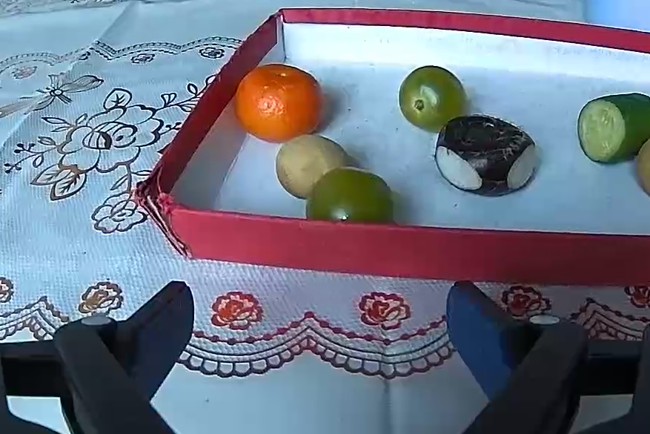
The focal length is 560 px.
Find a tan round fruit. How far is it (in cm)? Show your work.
Location: (304, 158)
Opposite edges: (280, 183), (330, 140)
Size in the image = sqrt((330 - 280)^2 + (183 - 140)^2) = 66 px
Physical size: about 2.7 cm
Depth = focal length * physical size / size in the image = 560 * 2.7 / 66 = 22.9 cm
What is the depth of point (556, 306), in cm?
18.2
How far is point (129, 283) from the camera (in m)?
0.200
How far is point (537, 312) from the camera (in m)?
0.181
